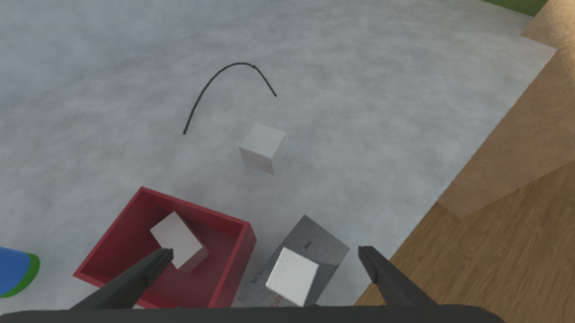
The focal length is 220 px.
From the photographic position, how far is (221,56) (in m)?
0.58

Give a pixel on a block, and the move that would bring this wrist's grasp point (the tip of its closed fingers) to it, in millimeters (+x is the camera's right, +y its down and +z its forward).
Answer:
(181,242), offset (-124, 57, 171)

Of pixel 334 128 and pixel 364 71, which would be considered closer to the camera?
pixel 334 128

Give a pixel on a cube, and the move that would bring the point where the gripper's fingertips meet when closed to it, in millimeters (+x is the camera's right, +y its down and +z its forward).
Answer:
(292, 276), offset (15, 60, 93)

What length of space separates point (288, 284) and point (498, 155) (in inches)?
41.24

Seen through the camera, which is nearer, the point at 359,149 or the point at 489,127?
the point at 359,149

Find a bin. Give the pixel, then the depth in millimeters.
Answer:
(173,283), 292 millimeters

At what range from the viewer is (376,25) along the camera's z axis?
66.9cm

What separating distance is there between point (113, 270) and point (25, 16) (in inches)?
20.10

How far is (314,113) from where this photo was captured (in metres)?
0.47

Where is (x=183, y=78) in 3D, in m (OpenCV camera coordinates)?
(-0.244, -0.196, 0.529)

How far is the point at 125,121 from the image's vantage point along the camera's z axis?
452mm

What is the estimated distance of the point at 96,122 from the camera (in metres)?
0.45

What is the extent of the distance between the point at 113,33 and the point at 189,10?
0.19 meters

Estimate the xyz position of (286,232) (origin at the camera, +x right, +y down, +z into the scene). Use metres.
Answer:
(-0.002, 0.105, 0.331)

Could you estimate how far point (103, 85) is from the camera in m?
0.51

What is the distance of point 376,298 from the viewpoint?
97.0cm

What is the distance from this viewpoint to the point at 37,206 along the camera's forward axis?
1.154 feet

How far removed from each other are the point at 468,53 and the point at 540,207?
1.19 metres

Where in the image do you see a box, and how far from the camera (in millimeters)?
[310,248], 254 millimeters

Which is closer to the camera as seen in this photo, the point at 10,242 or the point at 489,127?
the point at 10,242
